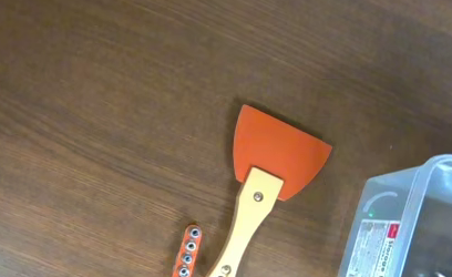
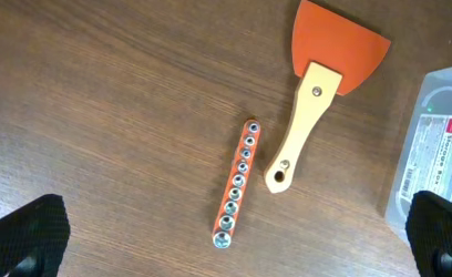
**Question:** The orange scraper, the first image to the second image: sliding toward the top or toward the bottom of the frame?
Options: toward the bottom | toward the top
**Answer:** toward the top

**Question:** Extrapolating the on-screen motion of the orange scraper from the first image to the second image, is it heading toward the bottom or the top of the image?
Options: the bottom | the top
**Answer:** the top

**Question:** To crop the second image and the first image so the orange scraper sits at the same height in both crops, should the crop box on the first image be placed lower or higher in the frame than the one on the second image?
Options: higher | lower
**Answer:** lower

